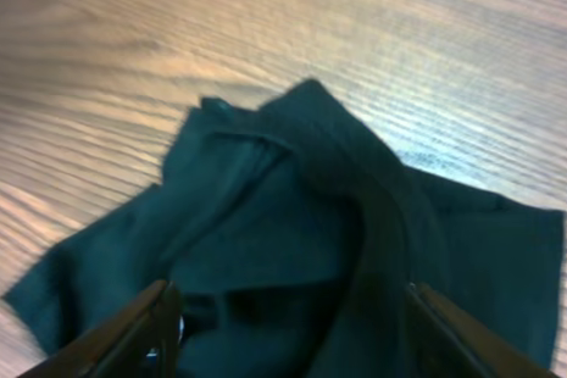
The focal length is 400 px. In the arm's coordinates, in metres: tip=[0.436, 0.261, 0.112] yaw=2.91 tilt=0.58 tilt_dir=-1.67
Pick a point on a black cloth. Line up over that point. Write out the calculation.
Black cloth: at (290, 226)
Where the gripper would land: (306, 261)
Gap right in the picture ≈ -0.007 m
Gap up in the picture ≈ 0.016 m
Picture right, in the arm's axes = (cos(yaw), sin(yaw)) = (cos(2.91), sin(2.91)) = (-0.973, 0.230)
Picture up, in the arm's axes = (-sin(yaw), cos(yaw)) = (-0.230, -0.973)
Move = gap right × picture right + gap up × picture up = -0.007 × (-0.973, 0.230) + 0.016 × (-0.230, -0.973) = (0.003, -0.017) m
Target = tip + move = (0.436, 0.261) + (0.003, -0.017) = (0.439, 0.244) m
Length of the move = √(0.003² + (-0.017)²) = 0.017 m
Lined up already (within 0.02 m)? 0.017 < 0.02, so yes
